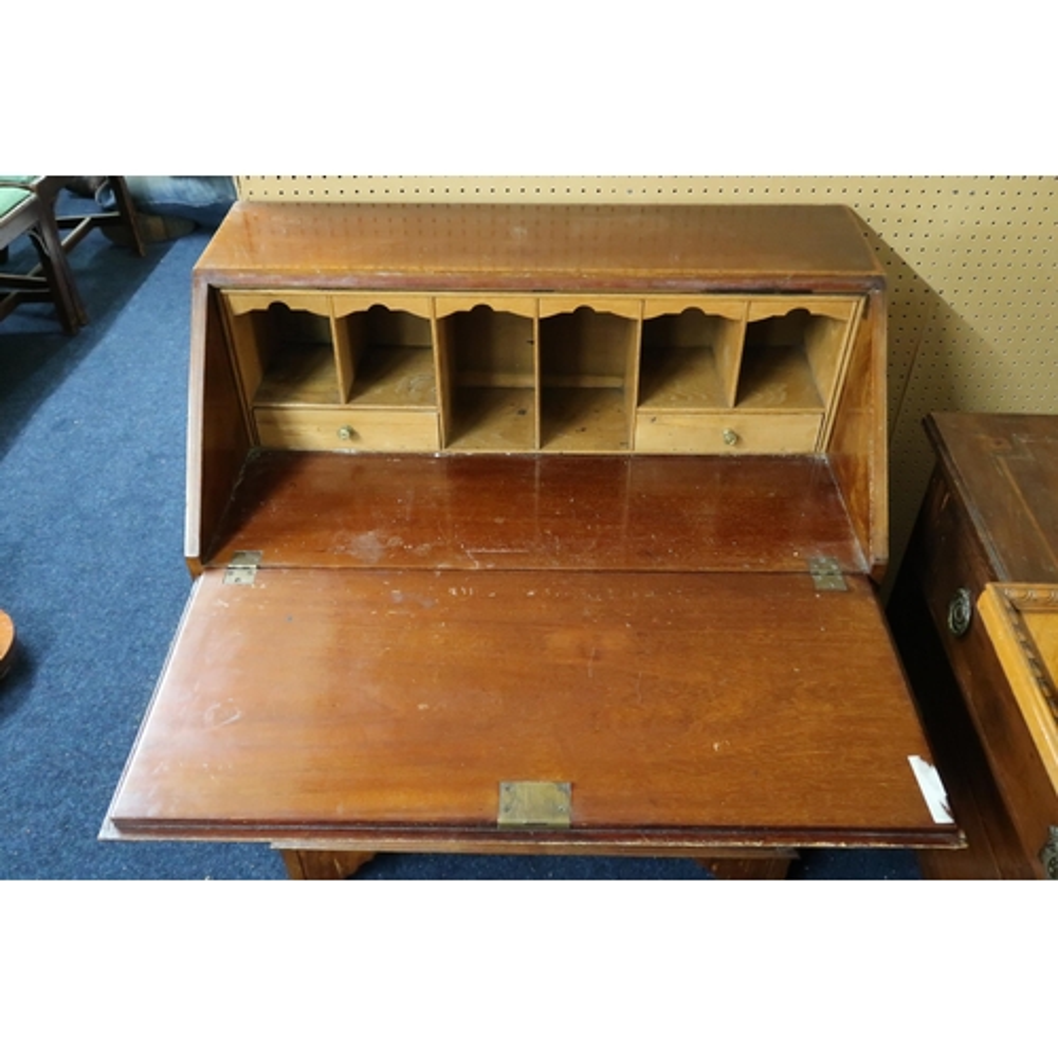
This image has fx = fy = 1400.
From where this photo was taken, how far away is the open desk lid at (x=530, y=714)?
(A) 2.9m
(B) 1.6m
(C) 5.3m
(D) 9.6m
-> (B) 1.6m
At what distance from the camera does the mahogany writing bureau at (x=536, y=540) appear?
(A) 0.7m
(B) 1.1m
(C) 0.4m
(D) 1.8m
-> (D) 1.8m
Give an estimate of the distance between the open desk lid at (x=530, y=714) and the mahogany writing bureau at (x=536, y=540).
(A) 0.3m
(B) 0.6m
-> (A) 0.3m
